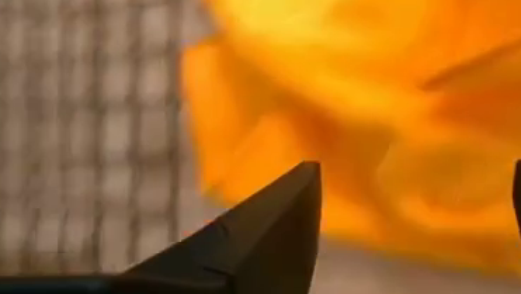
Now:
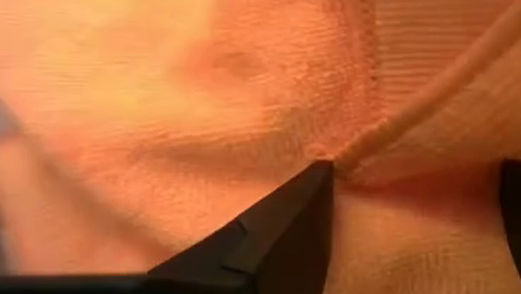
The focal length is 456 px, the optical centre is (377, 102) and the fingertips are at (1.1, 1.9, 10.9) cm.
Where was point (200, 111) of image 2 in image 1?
[345, 40]
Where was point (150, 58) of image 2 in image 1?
[315, 5]
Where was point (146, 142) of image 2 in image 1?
[308, 56]
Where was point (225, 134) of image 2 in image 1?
[358, 56]
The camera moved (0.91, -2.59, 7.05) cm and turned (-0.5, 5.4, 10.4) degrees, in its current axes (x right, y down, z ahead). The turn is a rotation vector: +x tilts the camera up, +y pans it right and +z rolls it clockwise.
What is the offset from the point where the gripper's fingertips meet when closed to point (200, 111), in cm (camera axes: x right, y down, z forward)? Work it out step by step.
In image 1: (345, 40)
Lens distortion: small
With the camera's turn undone = (345, 40) rotated by (0.5, -5.4, -10.4) degrees = (290, 46)
Disparity in x = 290 - 200 = 90 px
Pixels from centre = 290 - 377 = -87 px
Depth = (focal length × move right - pixels from centre × move ahead) / disparity = (456 × 0.91 - (-87) × 7.05) / 90 = (414.96 - (-613.35)) / 90 = 1028.31 / 90 = 11.4 cm
Right of the camera = (x - centre x) × depth / focal length = (200 - 377) × 11.4 / 456 = -4.4 cm
Down from the camera = (y - centre y) × depth / focal length = (111 - 102) × 11.4 / 456 = 0.2 cm
Offset = (right, down, depth) - fingertips = (-4.4, 0.2, 11.4) - (1.1, 1.9, 10.9) = (-5.5, -1.7, 0.5) cm
Is that point where the fingertips would close? no
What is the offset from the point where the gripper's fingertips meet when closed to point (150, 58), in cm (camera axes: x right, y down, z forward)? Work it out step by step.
In image 1: (315, 5)
Lens distortion: small
With the camera's turn undone = (315, 5) rotated by (0.5, -5.4, -10.4) degrees = (253, 16)
Disparity in x = 253 - 150 = 103 px
Pixels from centre = 253 - 377 = -124 px
Depth = (focal length × move right - pixels from centre × move ahead) / disparity = (456 × 0.91 - (-124) × 7.05) / 103 = (414.96 - (-874.2)) / 103 = 1289.16 / 103 = 12.5 cm
Right of the camera = (x - centre x) × depth / focal length = (150 - 377) × 12.5 / 456 = -6.2 cm
Down from the camera = (y - centre y) × depth / focal length = (58 - 102) × 12.5 / 456 = -1.2 cm
Offset = (right, down, depth) - fingertips = (-6.2, -1.2, 12.5) - (1.1, 1.9, 10.9) = (-7.3, -3.1, 1.6) cm
Is that point where the fingertips would close? no
